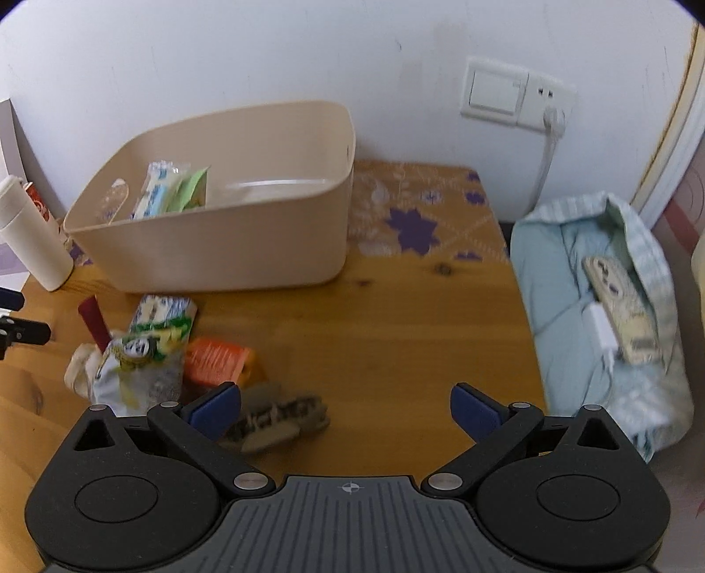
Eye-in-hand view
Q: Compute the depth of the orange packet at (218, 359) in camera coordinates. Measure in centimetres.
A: 23.4 centimetres
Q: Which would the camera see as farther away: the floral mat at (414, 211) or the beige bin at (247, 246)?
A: the floral mat
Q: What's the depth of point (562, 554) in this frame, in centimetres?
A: 3.3 centimetres
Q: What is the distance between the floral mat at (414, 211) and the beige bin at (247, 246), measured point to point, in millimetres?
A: 240 millimetres
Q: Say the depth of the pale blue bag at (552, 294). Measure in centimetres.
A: 39.8 centimetres
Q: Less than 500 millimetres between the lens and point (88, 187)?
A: yes
